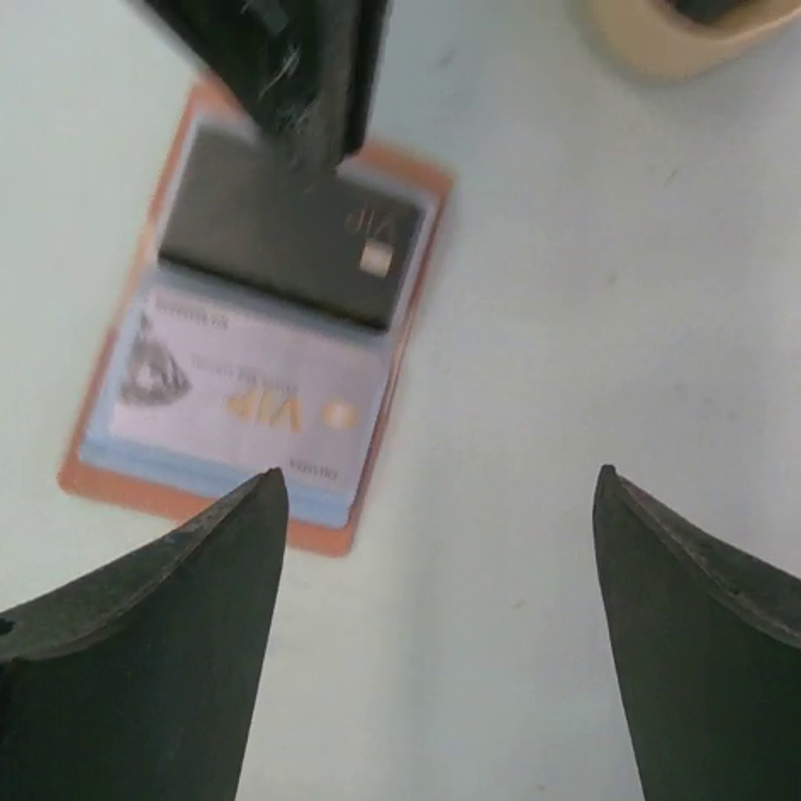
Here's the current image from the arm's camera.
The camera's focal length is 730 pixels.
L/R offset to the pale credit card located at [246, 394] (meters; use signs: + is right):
-0.069
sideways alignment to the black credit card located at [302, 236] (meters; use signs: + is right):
-0.051
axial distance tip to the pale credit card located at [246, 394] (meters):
0.086
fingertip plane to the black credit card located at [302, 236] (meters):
0.137
